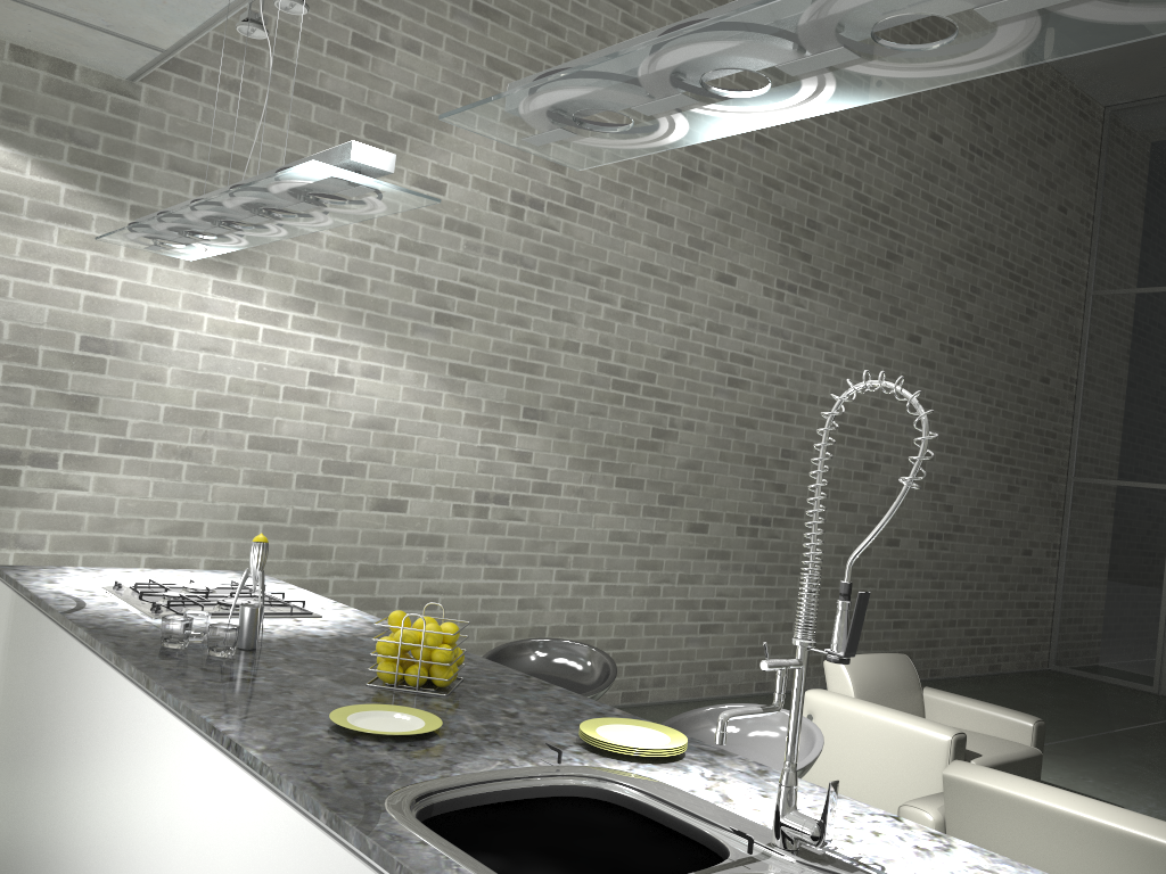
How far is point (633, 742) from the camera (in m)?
2.007
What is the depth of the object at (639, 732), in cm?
201.6
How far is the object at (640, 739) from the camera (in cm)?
201.6
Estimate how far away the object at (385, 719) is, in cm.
195.8
